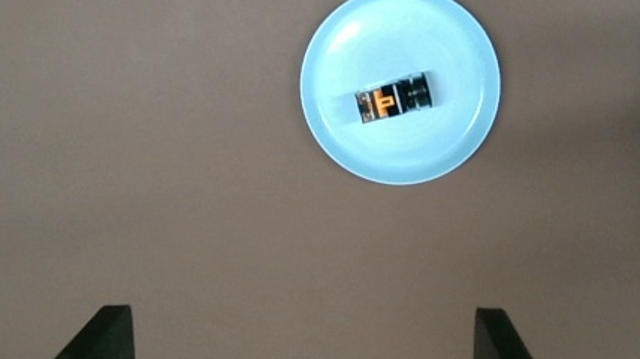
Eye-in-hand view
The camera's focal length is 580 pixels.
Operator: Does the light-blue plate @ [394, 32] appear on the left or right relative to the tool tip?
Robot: right
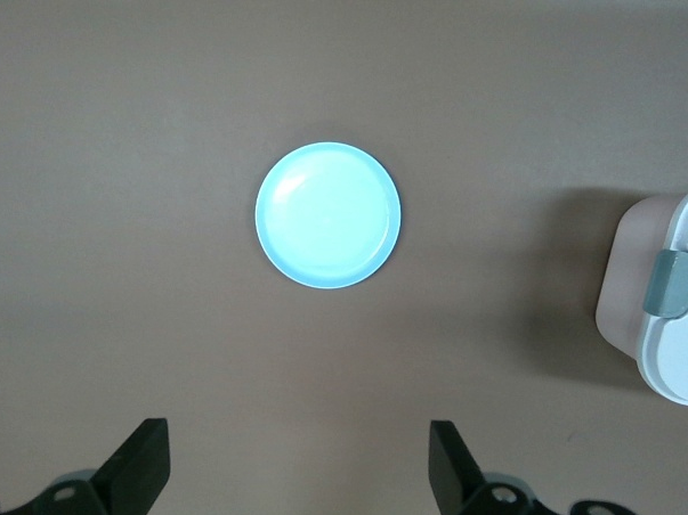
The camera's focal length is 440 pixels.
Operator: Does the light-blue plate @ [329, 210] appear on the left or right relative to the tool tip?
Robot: right
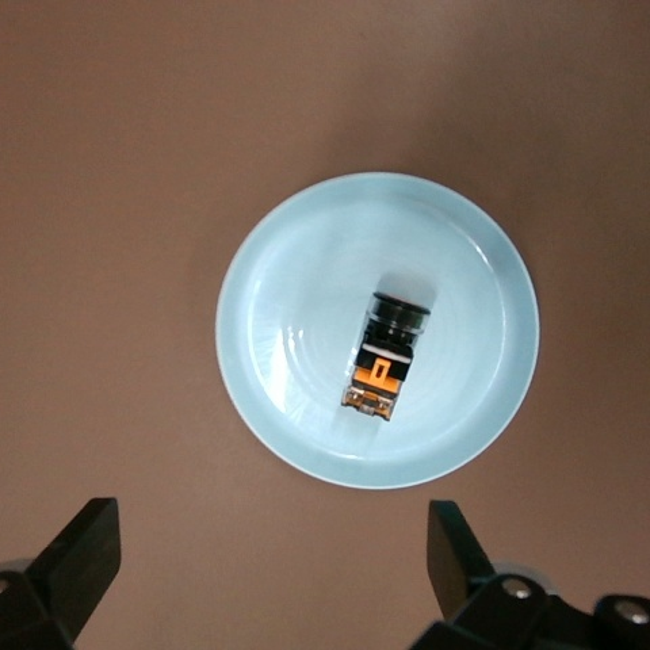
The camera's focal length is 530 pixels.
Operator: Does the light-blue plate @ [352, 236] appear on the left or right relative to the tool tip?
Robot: right
